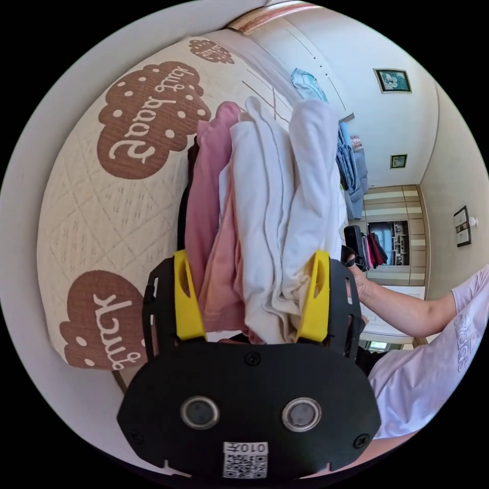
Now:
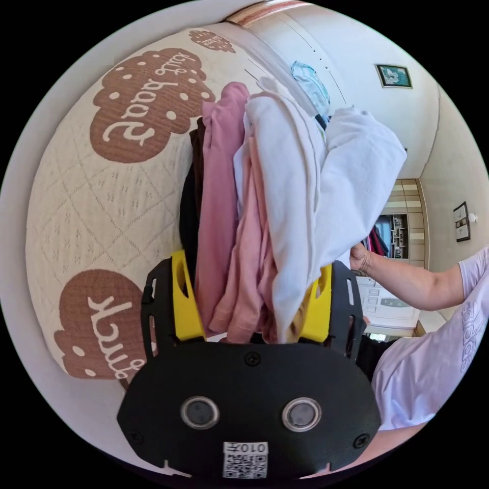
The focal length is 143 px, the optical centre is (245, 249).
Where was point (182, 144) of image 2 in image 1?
[179, 161]
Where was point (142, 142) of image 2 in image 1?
[144, 160]
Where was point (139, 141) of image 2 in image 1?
[141, 159]
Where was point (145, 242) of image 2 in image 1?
[145, 248]
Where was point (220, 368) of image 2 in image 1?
on the gripper
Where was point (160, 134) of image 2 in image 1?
[160, 152]
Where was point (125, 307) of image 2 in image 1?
[125, 304]
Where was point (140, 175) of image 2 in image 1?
[142, 191]
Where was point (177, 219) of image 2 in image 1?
[173, 229]
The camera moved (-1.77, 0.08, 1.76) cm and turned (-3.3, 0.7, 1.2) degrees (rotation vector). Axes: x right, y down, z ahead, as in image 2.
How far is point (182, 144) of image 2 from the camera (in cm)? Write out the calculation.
Match in image 1: (179, 161)
Lens distortion: too large to triangulate
Depth by eye ≈ 14.1 cm
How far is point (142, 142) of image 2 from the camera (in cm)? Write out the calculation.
Match in image 1: (144, 160)
Lens distortion: too large to triangulate
Depth by eye ≈ 10.6 cm
